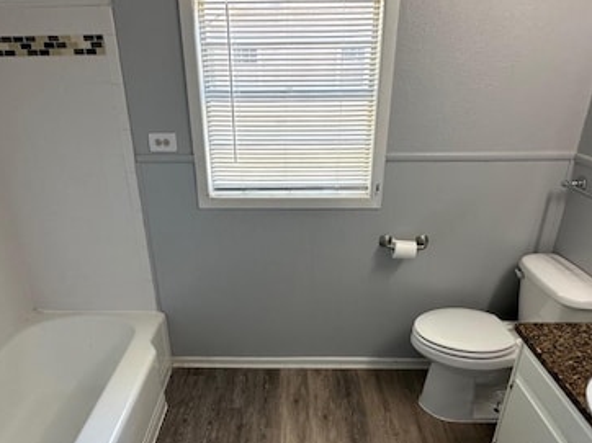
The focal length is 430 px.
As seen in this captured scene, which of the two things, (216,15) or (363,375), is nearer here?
(216,15)

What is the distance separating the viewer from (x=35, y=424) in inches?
71.5

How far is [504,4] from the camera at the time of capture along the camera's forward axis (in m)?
1.70

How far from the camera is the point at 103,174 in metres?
1.90

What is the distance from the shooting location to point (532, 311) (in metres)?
1.88

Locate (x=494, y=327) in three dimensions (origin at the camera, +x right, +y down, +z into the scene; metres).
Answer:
(0.86, 0.47, 1.88)

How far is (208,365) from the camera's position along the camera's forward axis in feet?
7.46

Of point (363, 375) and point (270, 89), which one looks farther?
point (363, 375)

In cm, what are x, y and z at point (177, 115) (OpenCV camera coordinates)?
(-50, -44, 182)

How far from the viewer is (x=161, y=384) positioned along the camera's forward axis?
198cm

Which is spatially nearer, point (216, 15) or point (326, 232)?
point (216, 15)

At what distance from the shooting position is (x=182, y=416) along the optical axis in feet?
6.38

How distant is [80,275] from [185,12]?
1.30 m

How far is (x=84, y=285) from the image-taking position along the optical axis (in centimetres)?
208

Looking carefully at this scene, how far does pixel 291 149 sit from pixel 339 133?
0.21m

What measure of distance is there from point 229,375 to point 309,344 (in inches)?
17.9

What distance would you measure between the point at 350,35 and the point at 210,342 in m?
1.60

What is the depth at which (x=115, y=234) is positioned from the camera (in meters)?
2.00

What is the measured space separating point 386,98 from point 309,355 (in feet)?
4.36

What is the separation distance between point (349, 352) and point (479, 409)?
25.8 inches

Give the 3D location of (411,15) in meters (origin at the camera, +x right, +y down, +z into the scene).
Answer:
(0.44, -0.78, 1.71)
